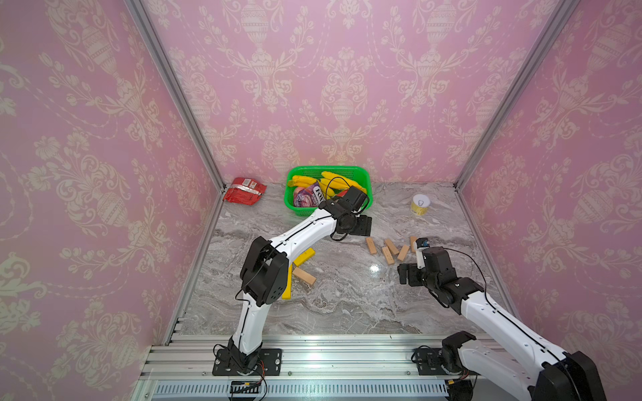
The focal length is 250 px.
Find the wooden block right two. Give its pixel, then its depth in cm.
(393, 248), 99.5 cm
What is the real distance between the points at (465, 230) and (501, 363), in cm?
60.8
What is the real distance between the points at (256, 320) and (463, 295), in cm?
48.7
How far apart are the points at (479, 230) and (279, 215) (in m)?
0.901
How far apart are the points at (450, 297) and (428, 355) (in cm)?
28.4
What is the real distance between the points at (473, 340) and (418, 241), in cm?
29.0
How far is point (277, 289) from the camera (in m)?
0.536
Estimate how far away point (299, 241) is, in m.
0.558
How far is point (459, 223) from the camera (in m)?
1.089
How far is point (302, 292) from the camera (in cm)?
89.6
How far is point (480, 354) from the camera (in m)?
0.589
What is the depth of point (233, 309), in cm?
86.0
